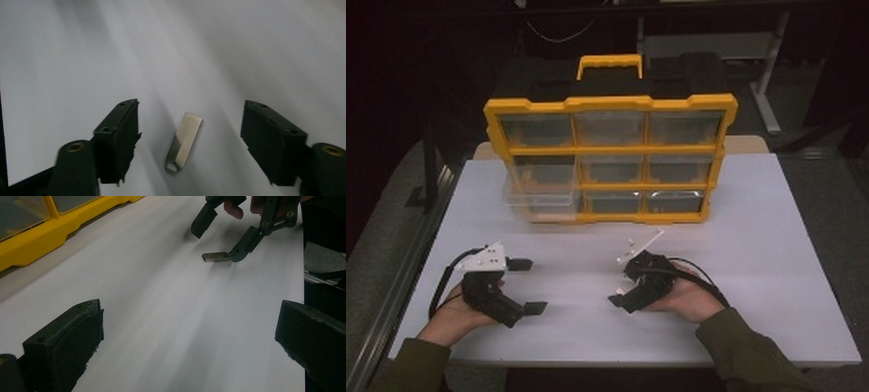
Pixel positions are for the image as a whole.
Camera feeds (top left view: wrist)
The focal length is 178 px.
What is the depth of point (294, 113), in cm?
11.6
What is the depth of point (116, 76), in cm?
13.9
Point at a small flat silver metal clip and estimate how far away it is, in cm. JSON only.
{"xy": [185, 141], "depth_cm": 11.4}
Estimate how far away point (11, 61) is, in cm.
15.4
